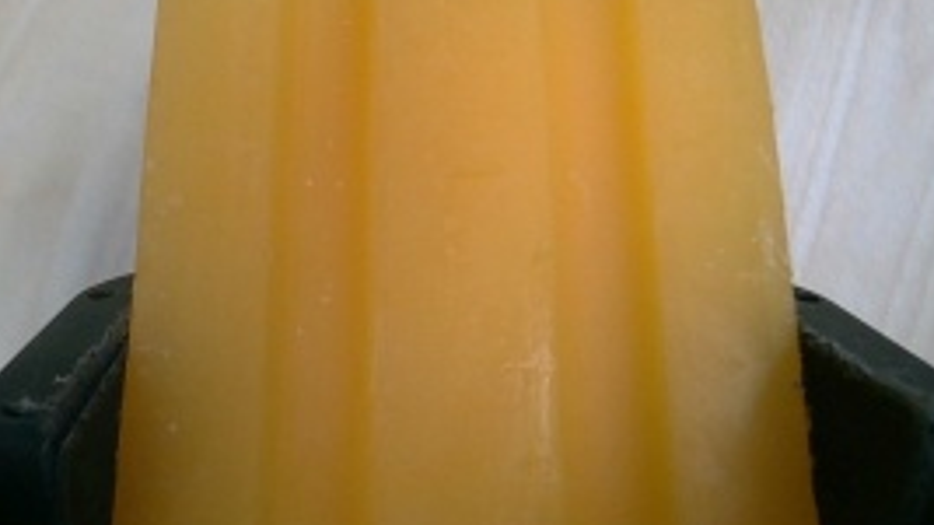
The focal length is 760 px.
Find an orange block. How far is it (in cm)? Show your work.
Location: (456, 306)
Endpoints: (134, 292), (792, 292)
Size in pixels = 792 - 134 = 658 px
True size ≈ 6.7 cm
Depth = focal length × true size / size in pixels = 760 × 6.7 / 658 = 7.7 cm
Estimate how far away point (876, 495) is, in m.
0.07
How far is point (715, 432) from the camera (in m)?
0.07
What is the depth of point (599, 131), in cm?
8.0
